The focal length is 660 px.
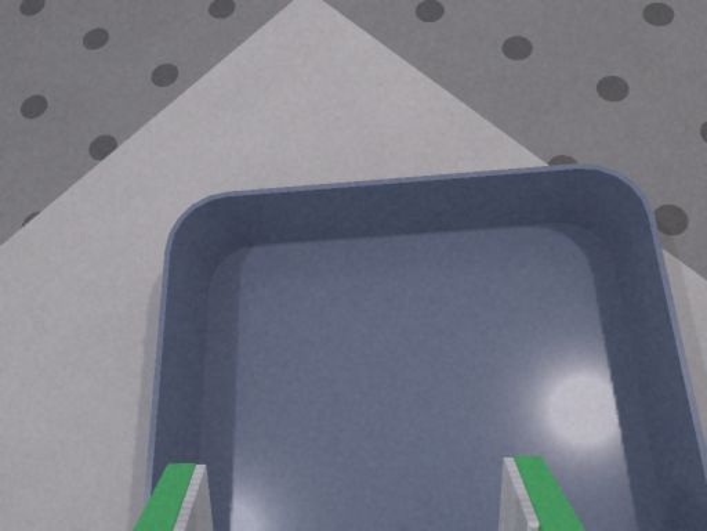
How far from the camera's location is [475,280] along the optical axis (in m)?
0.30

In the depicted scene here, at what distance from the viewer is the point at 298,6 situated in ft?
1.24

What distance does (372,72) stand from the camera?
35.6 cm

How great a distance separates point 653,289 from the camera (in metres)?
0.25

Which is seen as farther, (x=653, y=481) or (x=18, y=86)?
(x=18, y=86)

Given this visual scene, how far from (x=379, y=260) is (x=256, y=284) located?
5.9cm

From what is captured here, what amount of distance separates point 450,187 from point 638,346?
4.00 inches

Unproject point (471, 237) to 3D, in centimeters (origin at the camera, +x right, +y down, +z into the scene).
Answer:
(5.5, -1.3, 31.1)

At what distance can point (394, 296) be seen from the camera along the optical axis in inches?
11.99

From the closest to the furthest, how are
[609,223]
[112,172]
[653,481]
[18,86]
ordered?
[653,481] → [609,223] → [112,172] → [18,86]

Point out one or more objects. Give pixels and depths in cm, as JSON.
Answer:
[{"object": "bin", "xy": [425, 354], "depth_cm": 29.3}]

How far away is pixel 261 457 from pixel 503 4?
0.27 metres

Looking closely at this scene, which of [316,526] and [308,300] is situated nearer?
[316,526]

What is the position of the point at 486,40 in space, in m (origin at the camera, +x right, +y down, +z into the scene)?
(0.072, -0.121, 0.356)

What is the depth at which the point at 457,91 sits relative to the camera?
1.135ft

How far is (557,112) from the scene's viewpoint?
335mm

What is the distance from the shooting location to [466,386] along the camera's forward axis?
0.29 metres

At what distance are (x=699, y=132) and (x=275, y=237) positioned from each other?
212 mm
